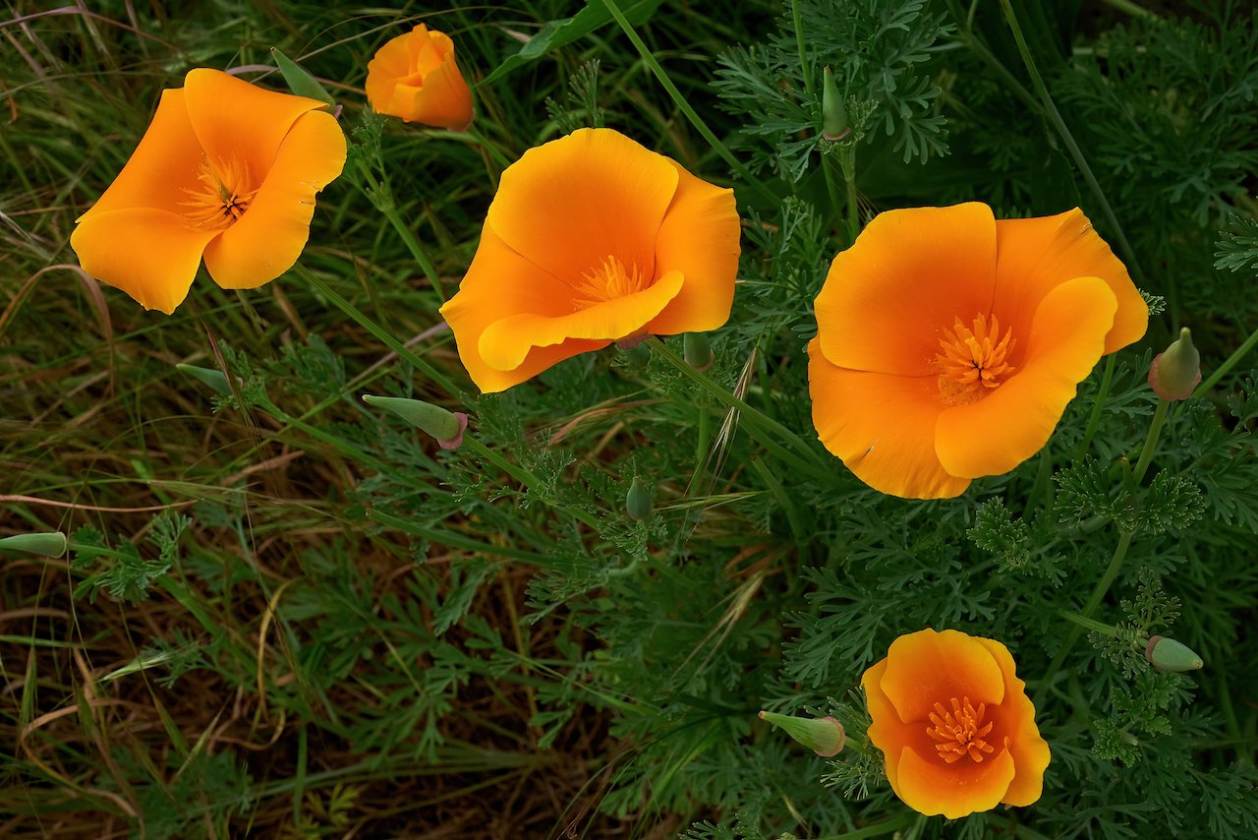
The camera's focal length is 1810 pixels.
* **distance the poppy petal seen at (576, 324) to the flower center seen at (974, 359):** 73 mm
* **longest side of the poppy petal seen at (576, 324):** 36 mm
* **the flower center seen at (974, 359) width:** 17 mm
* **Euclidean the orange poppy flower seen at (961, 341)–the slender green stem seen at (1113, 561):** 50 mm
* **the orange poppy flower seen at (961, 341) aperture needed:** 62 mm
* **breadth of the slender green stem seen at (1113, 561):** 2 mm
